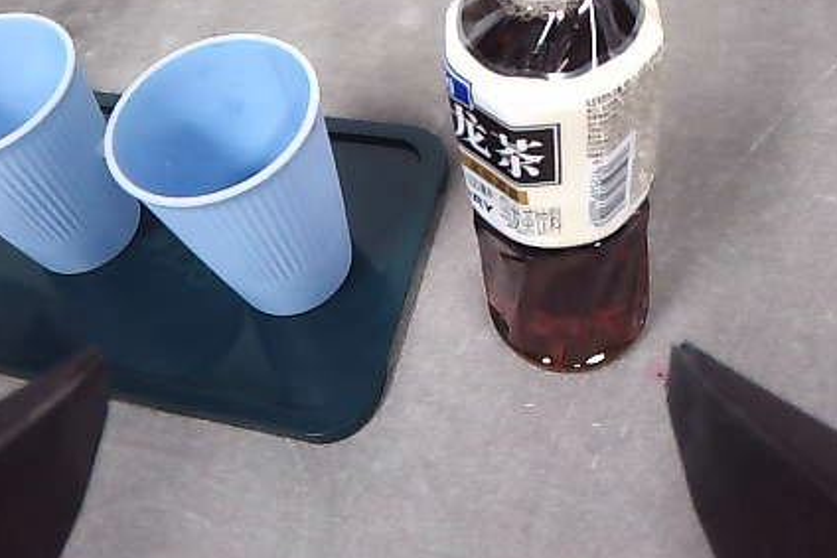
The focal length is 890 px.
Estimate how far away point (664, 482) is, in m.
0.328
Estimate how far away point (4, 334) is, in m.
0.416
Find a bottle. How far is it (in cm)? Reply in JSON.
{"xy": [553, 36], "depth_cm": 22.7}
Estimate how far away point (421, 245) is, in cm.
40.3
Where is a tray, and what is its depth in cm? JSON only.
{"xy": [184, 348], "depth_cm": 39.4}
